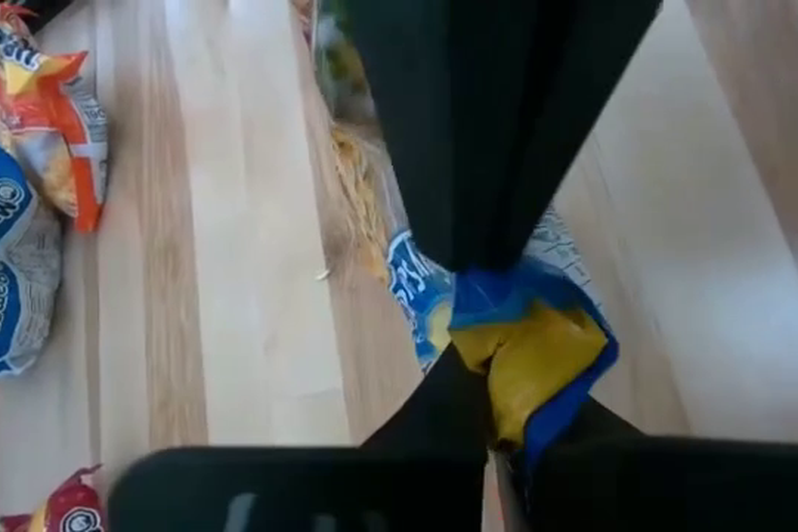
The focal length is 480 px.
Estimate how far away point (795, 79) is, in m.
0.157
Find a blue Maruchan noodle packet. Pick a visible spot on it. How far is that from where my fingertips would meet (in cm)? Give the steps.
Where the fingertips would meet: at (480, 350), depth: about 10.9 cm
Blue Maruchan noodle packet: at (8, 257), depth: about 28.5 cm
Forward = object depth - fingertip depth = 28.5 - 10.9 = 17.6 cm
Right of the fingertips: about -26.8 cm
Down from the fingertips: about -2.6 cm
Straight-line distance = sqrt(forward^2 + right^2 + down^2) = sqrt(17.6^2 + (-26.8)^2 + (-2.6)^2) = 32.2 cm
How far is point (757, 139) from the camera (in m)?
0.159
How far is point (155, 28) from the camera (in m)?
0.332
